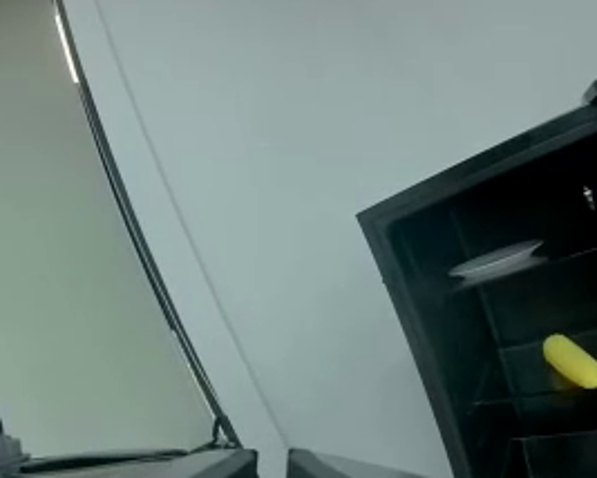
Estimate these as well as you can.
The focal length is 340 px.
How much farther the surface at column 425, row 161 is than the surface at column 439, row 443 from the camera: 22cm.
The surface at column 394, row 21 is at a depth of 113cm.
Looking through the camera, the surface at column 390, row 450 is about 86cm away.
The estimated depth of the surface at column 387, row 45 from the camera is 119cm.
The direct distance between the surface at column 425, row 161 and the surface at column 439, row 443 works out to 95cm.
